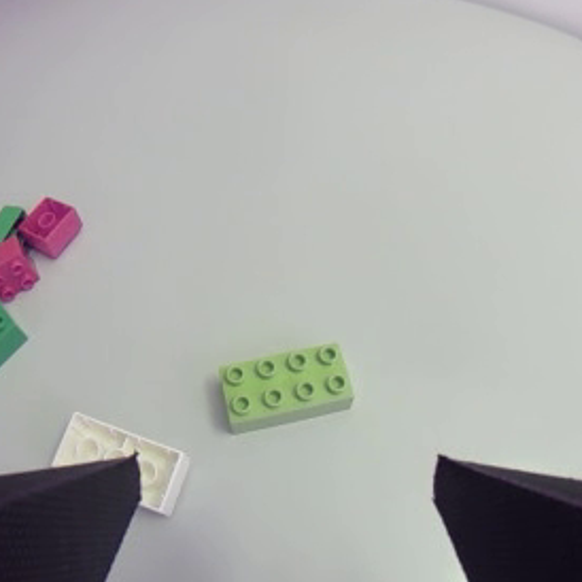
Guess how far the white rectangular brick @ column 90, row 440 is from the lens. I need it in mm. Approximately 222 millimetres.
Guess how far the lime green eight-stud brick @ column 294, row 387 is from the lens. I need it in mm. Approximately 237 millimetres.
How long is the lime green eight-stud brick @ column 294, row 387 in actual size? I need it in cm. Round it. Approximately 6 centimetres.
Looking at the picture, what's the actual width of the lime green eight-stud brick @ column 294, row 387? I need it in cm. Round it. Approximately 3 centimetres.
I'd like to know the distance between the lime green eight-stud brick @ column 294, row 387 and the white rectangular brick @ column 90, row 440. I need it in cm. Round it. Approximately 11 centimetres.
